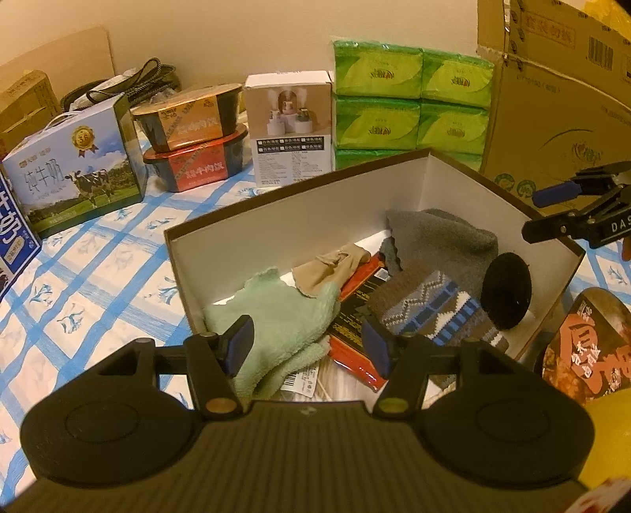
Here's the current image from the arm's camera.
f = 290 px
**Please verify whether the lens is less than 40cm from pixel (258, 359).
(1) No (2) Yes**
2

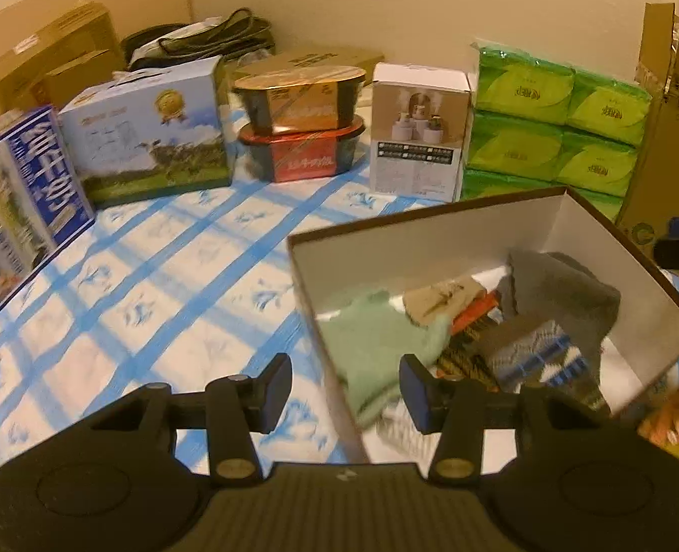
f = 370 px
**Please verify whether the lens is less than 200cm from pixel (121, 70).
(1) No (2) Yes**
2

